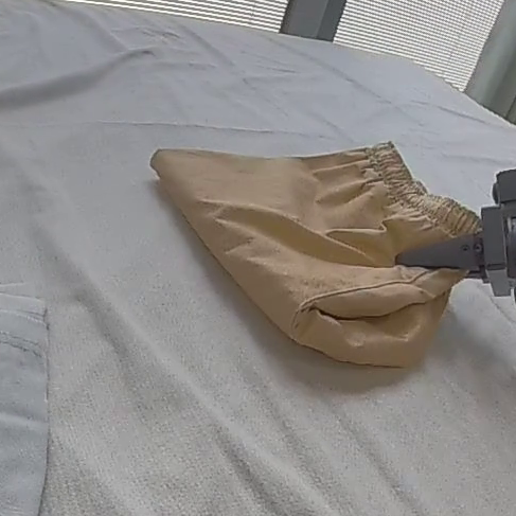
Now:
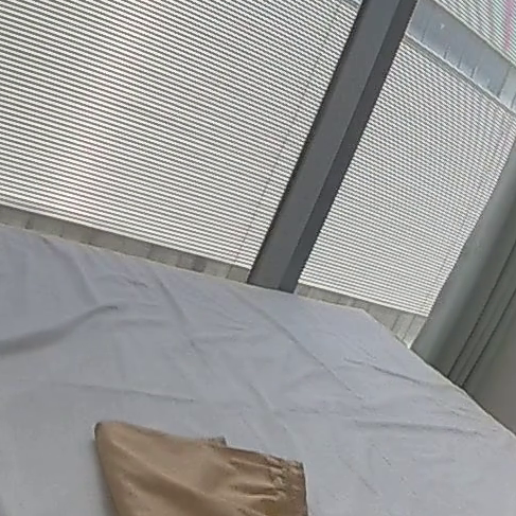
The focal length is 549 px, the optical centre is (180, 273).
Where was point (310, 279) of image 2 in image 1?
[350, 27]
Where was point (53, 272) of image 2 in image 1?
[69, 30]
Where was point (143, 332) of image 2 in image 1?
[189, 74]
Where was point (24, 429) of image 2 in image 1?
[78, 175]
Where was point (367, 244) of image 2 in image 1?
out of view
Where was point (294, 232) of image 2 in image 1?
out of view
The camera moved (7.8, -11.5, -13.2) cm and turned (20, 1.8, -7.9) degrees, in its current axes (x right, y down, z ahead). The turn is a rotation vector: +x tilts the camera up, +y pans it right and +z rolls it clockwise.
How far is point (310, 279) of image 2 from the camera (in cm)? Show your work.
In image 1: (350, 27)
Lens distortion: too large to triangulate
Estimated depth ≈ 179.1 cm
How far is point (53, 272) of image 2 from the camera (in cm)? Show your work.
In image 1: (69, 30)
Lens distortion: too large to triangulate
Estimated depth ≈ 112.8 cm
